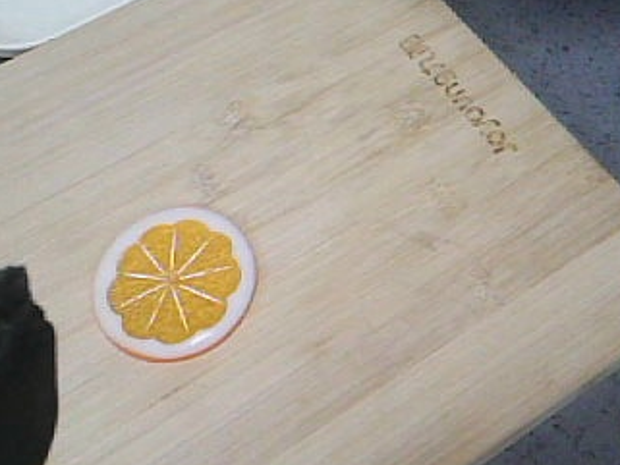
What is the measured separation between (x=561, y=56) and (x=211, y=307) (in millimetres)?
184

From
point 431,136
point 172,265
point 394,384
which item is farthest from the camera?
point 431,136

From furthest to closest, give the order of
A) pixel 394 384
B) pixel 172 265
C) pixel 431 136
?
pixel 431 136, pixel 172 265, pixel 394 384

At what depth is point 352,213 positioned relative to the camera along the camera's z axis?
350mm

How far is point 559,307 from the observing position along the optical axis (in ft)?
1.069

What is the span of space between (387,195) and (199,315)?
0.081 m

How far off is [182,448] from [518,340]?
0.378 feet

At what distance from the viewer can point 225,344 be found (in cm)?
32.9

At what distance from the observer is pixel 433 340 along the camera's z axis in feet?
1.063

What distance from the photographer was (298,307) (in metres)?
0.333

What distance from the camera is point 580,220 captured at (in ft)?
1.116

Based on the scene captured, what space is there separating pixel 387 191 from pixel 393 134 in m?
0.026

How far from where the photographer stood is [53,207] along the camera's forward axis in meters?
0.360

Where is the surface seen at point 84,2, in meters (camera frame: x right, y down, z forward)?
(-0.102, -0.104, 0.426)

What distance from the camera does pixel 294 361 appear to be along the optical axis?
324mm

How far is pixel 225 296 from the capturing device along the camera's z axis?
334 mm

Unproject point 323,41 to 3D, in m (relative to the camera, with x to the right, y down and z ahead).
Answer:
(0.005, -0.080, 0.389)

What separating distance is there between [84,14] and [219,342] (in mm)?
179

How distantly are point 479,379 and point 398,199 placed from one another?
73mm

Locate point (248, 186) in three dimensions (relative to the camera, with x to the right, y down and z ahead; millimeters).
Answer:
(-23, -18, 358)

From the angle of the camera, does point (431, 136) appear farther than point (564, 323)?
Yes
